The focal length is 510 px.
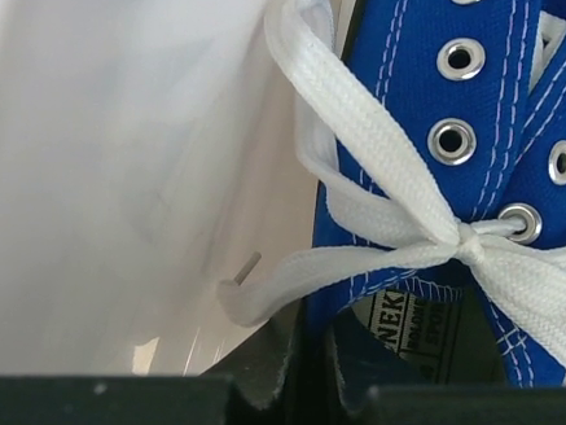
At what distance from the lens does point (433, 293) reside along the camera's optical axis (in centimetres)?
12.0

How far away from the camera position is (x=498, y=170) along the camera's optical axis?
0.112m

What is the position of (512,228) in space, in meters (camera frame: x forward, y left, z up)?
(0.113, -0.053, -0.004)

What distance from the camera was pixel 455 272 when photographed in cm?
11.6

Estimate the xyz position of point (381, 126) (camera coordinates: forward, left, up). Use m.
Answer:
(0.103, -0.020, 0.018)

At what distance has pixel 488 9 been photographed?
0.383 feet

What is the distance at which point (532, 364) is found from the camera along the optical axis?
0.379 feet

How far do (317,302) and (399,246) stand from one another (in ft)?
0.070

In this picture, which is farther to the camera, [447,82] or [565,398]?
[447,82]

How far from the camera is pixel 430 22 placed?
0.120m

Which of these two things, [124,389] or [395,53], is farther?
[395,53]

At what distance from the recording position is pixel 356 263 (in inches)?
4.04

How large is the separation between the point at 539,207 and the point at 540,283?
0.068ft

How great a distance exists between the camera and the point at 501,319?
0.376ft

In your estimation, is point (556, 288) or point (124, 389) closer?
point (124, 389)

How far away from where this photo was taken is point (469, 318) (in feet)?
0.397

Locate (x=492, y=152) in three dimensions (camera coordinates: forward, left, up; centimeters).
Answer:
(11.3, -4.8, 1.4)

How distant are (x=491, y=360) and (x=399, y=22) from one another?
85mm

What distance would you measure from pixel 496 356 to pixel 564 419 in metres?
0.095

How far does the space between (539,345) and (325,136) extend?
0.070 metres

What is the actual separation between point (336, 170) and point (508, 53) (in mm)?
49
